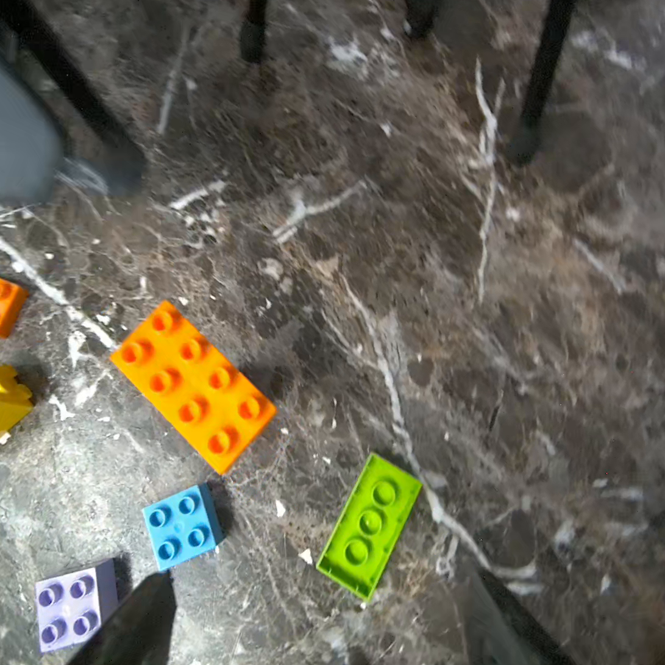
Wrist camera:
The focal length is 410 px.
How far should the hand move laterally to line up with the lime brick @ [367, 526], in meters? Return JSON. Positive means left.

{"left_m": -0.030}

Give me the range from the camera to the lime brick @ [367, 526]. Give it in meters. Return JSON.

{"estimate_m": 0.226}

